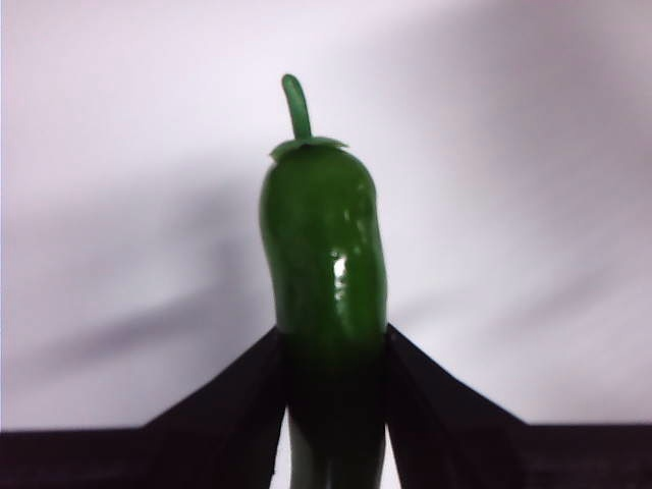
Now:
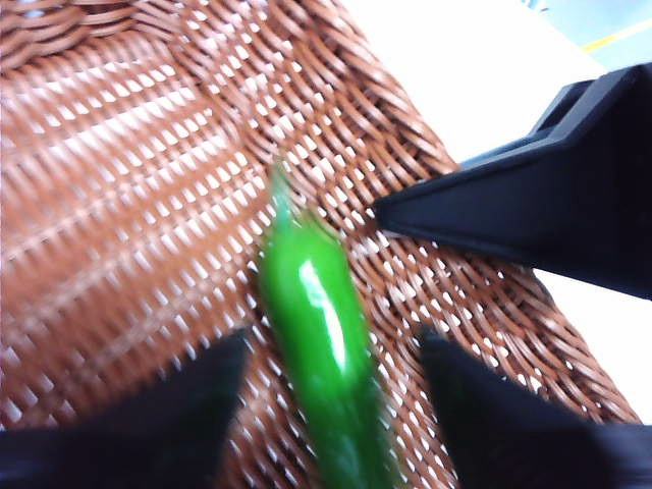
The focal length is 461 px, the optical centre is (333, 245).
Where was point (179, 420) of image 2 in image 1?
on the gripper
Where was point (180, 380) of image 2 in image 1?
on the gripper
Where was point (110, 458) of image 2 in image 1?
on the gripper
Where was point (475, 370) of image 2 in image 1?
on the gripper
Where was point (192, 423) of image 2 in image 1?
on the gripper
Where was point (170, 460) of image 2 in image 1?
on the gripper
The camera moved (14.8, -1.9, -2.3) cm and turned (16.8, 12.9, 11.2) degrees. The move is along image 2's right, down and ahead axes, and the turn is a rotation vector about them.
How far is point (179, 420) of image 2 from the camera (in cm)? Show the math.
In image 1: it moves with the camera, so can't triangulate
Estimated depth ~ 8.4 cm
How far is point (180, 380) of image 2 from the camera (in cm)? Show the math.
In image 1: it moves with the camera, so can't triangulate
Estimated depth ~ 9.6 cm
